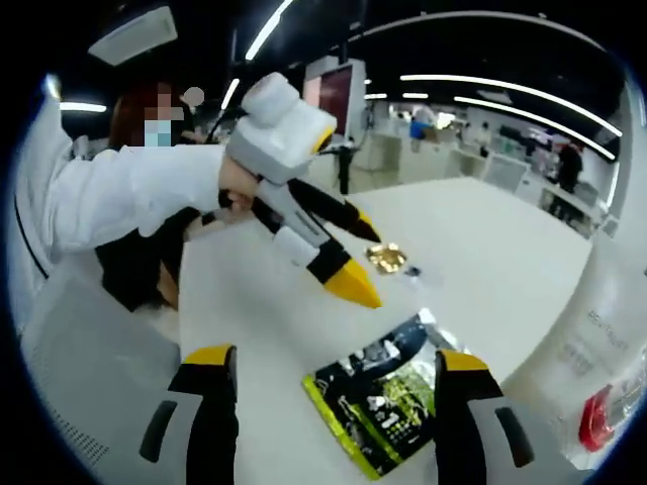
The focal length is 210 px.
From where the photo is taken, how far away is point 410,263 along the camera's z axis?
32.3 cm

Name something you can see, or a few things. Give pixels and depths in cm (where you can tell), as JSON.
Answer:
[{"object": "tube", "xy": [597, 333]}, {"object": "green sachet", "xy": [378, 404], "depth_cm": 15.1}]

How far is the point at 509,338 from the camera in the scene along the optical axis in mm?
188

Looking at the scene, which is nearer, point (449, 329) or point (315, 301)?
point (449, 329)

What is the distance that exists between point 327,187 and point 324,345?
17.2 centimetres

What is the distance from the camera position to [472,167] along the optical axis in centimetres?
207.2

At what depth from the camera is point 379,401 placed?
0.15 meters

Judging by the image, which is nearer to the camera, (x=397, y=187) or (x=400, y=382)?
(x=400, y=382)

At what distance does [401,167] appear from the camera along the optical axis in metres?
2.73

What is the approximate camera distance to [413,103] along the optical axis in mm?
3509

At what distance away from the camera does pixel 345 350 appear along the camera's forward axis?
0.20 metres

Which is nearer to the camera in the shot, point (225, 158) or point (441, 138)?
point (225, 158)

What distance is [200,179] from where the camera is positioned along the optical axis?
0.462ft

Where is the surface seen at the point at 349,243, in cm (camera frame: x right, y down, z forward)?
(2.2, -1.5, 37.1)

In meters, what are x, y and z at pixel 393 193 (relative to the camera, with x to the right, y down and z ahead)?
(0.165, -0.168, 0.586)

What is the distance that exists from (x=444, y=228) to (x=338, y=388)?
1.245 feet

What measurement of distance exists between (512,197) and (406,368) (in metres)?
0.91

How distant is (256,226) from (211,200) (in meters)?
0.28
